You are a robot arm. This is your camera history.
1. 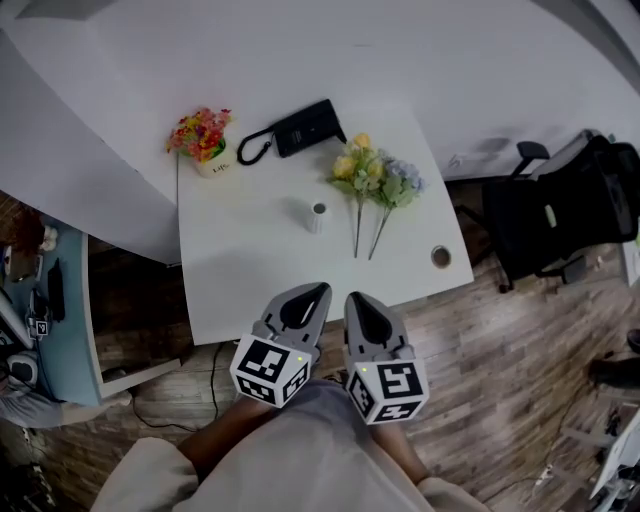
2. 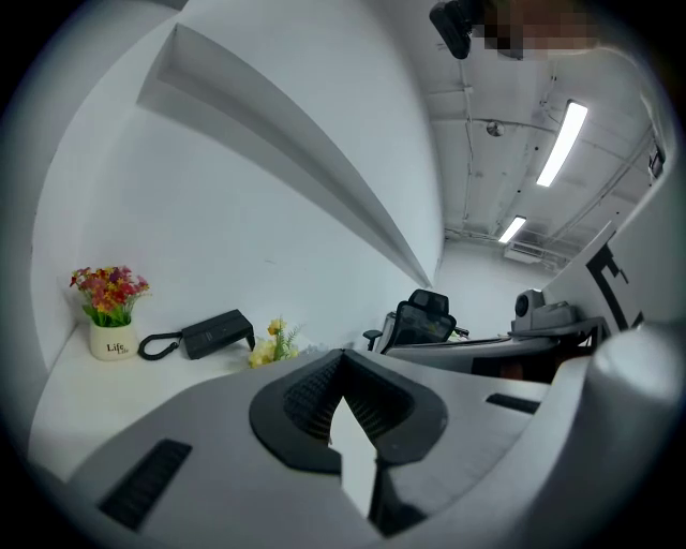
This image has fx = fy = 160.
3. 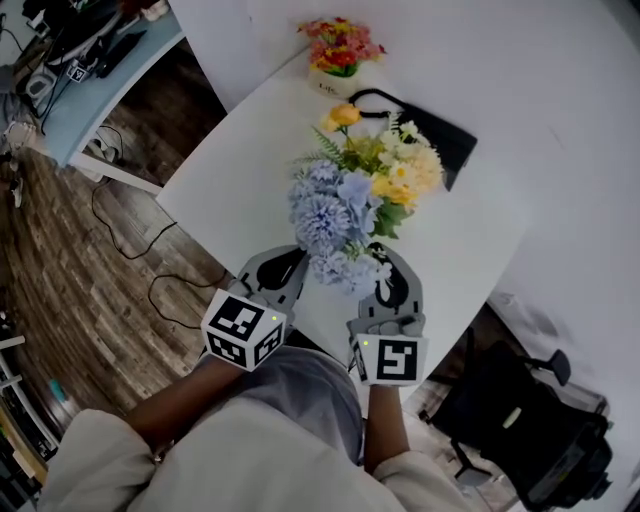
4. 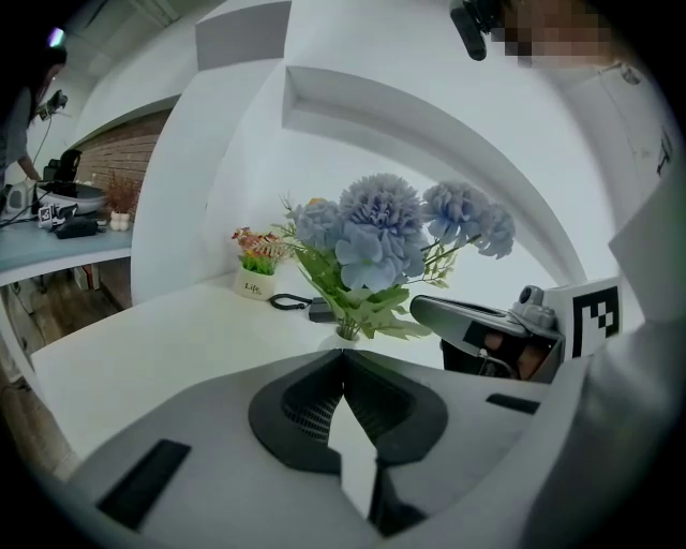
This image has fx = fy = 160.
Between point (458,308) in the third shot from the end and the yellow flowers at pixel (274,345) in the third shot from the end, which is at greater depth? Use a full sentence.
Checking point (458,308) in the third shot from the end against the yellow flowers at pixel (274,345) in the third shot from the end, the farther from the camera turns out to be point (458,308) in the third shot from the end.
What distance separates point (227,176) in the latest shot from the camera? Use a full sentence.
In camera coordinates, point (227,176) in the latest shot has a depth of 13.6 inches.
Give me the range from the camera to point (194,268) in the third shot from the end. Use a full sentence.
The estimated depth of point (194,268) in the third shot from the end from the camera is 14.1 inches.
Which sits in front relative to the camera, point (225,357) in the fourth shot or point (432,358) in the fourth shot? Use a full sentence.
Weighing point (225,357) in the fourth shot against point (432,358) in the fourth shot for camera distance, the nearer is point (225,357) in the fourth shot.
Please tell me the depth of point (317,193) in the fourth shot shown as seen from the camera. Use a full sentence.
The camera sees point (317,193) in the fourth shot shown at a depth of 19.6 inches.
